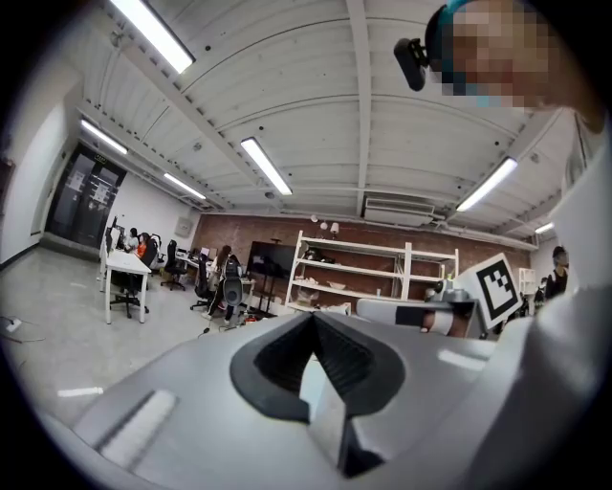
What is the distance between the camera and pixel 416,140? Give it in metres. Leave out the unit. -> 1.23
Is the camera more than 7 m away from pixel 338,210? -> no
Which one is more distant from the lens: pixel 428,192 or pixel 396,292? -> pixel 396,292
